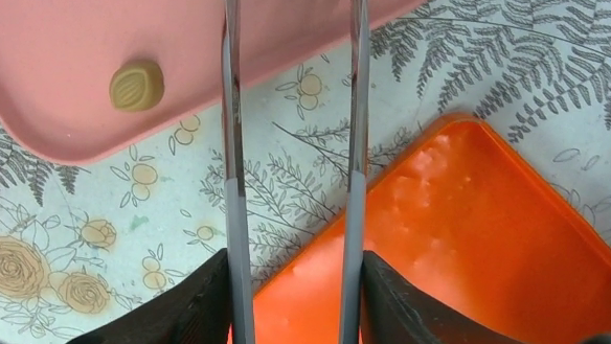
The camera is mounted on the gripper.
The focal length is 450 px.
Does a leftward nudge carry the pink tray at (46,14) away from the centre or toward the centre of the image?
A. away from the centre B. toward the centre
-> A.
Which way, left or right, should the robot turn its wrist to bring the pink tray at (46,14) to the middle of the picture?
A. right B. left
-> B.
